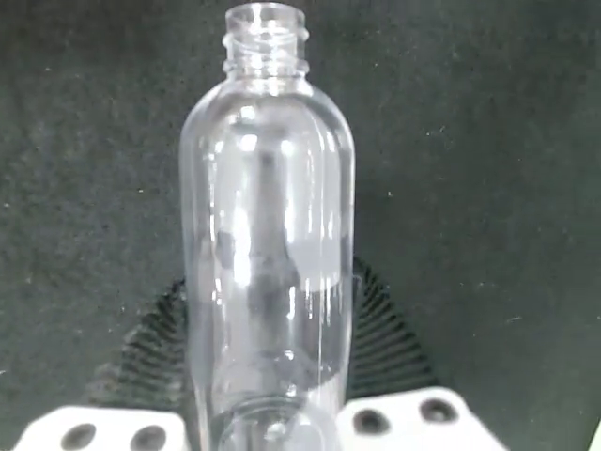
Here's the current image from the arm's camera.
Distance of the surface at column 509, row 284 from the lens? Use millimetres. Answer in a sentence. From where the picture was taken, the surface at column 509, row 284 is about 175 millimetres away.
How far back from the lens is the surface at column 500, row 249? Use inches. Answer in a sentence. The distance between the lens and the surface at column 500, row 249 is 6.7 inches.
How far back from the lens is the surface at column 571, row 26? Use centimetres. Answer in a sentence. From the viewpoint of this photo, the surface at column 571, row 26 is 15.6 centimetres away.
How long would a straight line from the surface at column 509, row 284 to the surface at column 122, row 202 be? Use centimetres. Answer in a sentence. The direct distance between the surface at column 509, row 284 and the surface at column 122, row 202 works out to 15.4 centimetres.
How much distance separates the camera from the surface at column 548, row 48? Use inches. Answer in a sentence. Measured from the camera, the surface at column 548, row 48 is 6.1 inches away.
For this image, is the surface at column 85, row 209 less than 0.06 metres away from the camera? No.
